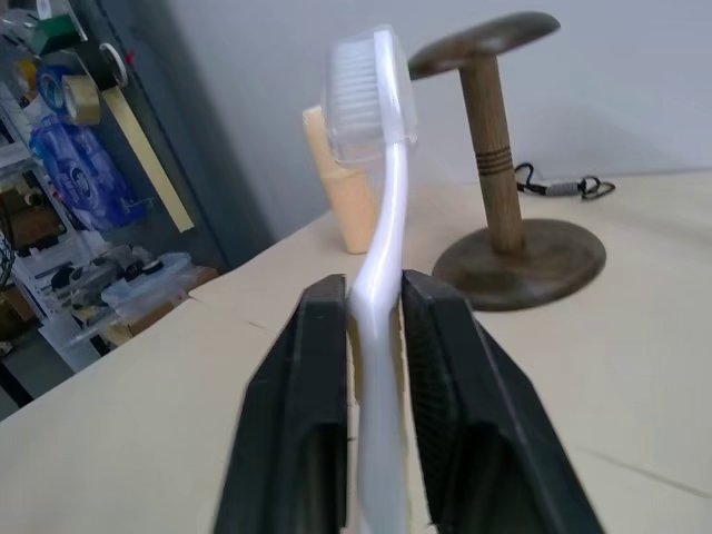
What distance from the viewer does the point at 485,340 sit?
0.07m

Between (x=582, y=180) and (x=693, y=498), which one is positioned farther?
(x=582, y=180)

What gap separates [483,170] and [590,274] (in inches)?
4.46

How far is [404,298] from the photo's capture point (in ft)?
0.30

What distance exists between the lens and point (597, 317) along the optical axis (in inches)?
11.71

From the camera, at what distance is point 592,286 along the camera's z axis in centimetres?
32.8

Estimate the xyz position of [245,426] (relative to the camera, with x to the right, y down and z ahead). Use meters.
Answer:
(-0.015, 0.022, 0.061)

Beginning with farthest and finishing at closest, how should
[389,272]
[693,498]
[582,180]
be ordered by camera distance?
[582,180] > [693,498] > [389,272]

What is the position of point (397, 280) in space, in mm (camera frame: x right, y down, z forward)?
(10, 3, 97)

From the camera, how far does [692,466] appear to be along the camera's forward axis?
195 millimetres

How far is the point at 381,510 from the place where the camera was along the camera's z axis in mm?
82

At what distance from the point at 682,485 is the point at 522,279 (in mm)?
174

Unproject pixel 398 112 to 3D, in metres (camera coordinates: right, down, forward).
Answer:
(0.014, -0.045, 0.128)

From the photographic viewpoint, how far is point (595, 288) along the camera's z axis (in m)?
0.32

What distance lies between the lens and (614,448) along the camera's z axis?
214mm

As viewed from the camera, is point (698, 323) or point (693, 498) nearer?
point (693, 498)

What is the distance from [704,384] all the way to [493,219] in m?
0.18

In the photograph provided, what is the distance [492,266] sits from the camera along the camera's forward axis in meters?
0.37

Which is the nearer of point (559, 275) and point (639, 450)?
point (639, 450)

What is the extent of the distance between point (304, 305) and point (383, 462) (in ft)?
0.11

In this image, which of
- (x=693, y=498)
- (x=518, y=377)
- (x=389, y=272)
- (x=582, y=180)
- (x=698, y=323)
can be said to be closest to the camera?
(x=518, y=377)

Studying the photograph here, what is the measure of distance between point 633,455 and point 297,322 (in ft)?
0.70

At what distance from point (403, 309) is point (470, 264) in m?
0.30
